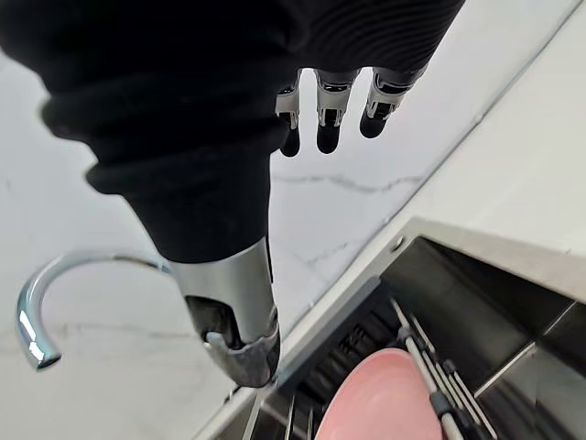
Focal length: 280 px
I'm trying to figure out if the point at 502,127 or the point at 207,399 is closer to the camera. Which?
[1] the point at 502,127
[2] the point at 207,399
1
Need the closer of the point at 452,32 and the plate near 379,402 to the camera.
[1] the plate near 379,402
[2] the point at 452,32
1
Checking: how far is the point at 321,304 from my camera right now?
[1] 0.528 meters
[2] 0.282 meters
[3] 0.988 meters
1
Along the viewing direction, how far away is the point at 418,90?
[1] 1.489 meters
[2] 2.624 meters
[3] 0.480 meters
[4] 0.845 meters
3
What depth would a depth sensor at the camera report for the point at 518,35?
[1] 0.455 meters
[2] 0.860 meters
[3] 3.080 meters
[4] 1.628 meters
1
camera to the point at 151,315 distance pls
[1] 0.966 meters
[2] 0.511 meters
2
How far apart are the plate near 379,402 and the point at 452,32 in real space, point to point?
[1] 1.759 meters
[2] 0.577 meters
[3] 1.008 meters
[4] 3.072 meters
2
